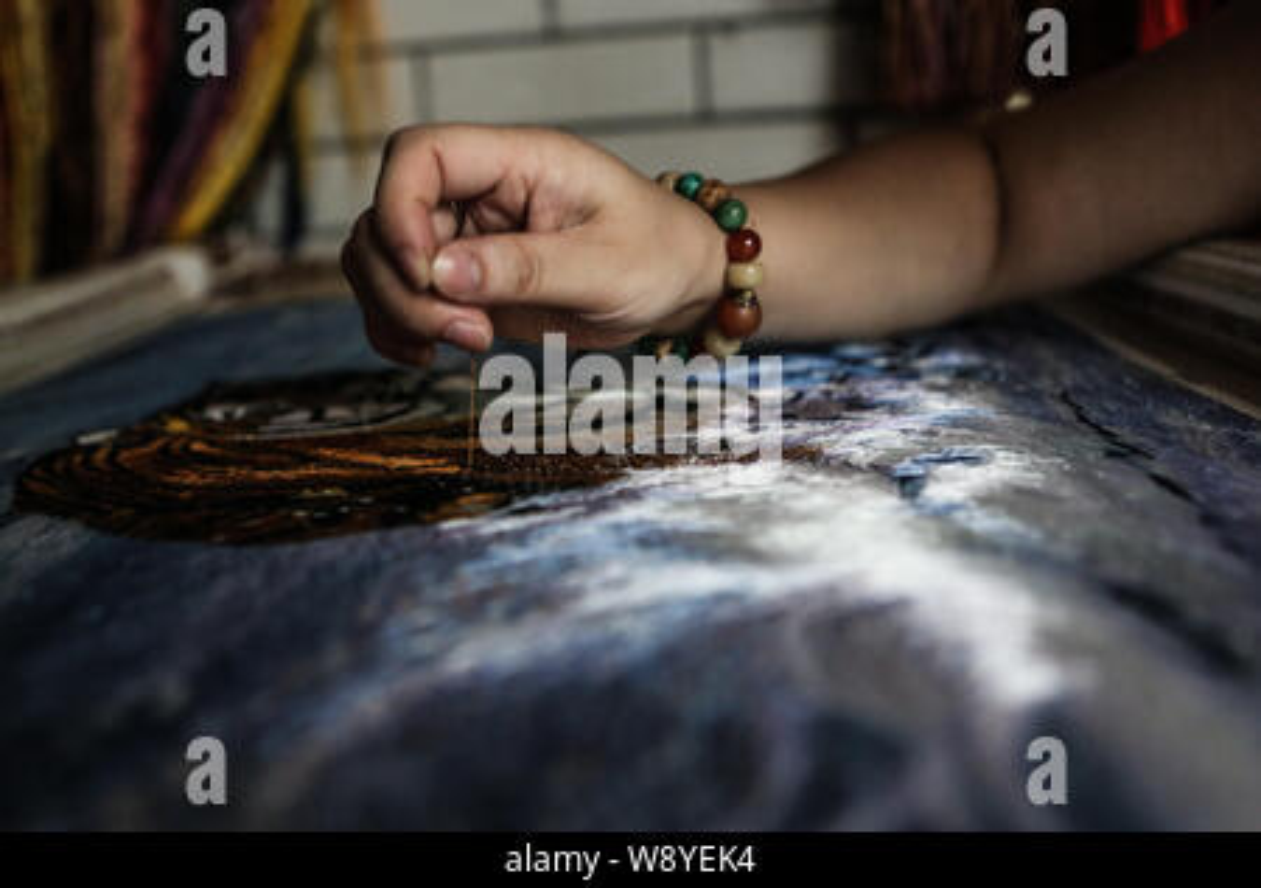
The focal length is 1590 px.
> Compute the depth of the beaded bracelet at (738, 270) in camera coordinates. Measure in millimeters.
532 mm
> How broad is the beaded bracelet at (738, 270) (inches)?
2.4 in
